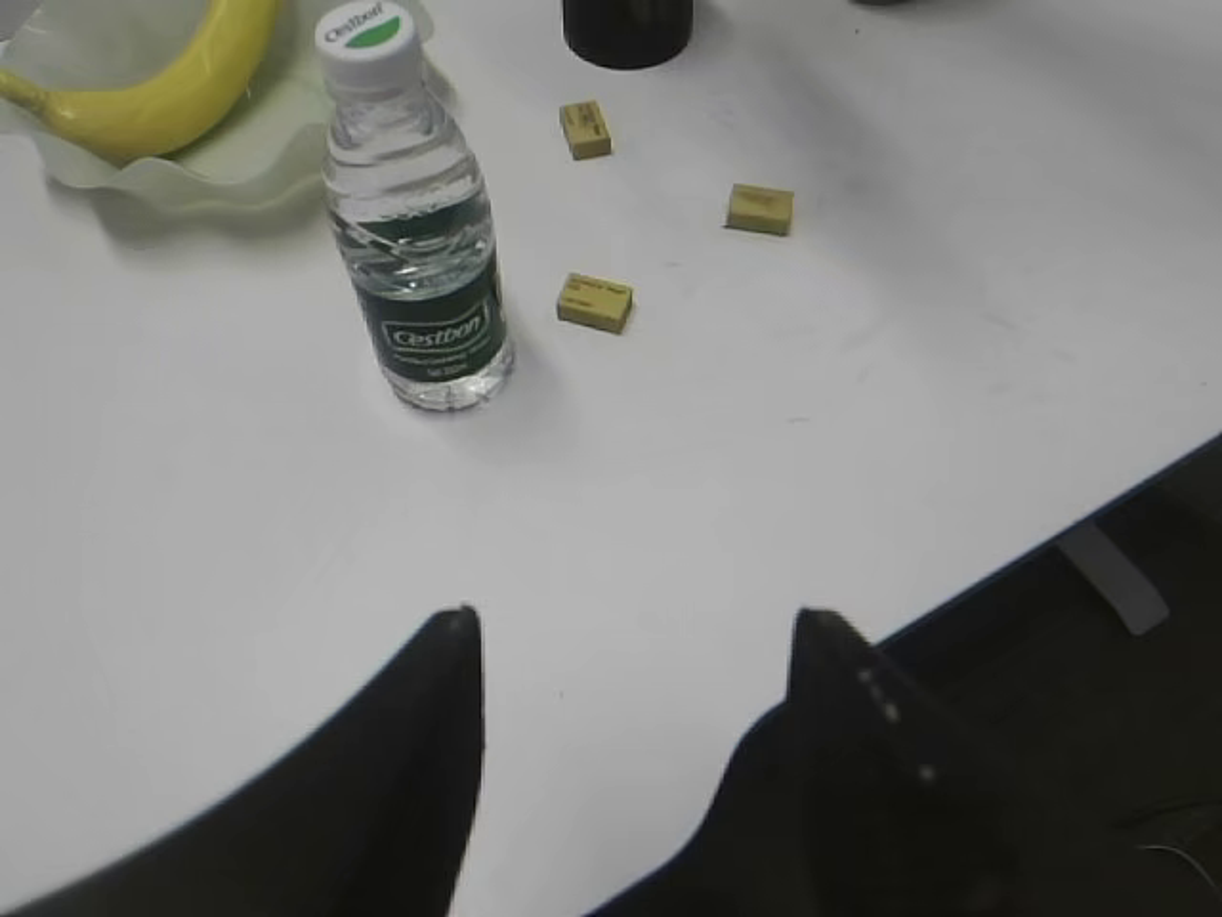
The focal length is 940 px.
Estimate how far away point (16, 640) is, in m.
0.358
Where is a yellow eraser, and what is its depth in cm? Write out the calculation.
Location: (596, 304)
Edges: (561, 295), (628, 311)
Apparent span = sqrt((628 - 561)^2 + (311 - 295)^2) = 69 px
True span ≈ 3.3 cm
Distance from the camera = focal length * true span / apparent span = 940 * 3.3 / 69 = 45.0 cm
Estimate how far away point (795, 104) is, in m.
0.531
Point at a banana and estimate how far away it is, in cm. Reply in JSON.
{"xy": [163, 113], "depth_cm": 48.6}
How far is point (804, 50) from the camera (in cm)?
55.7
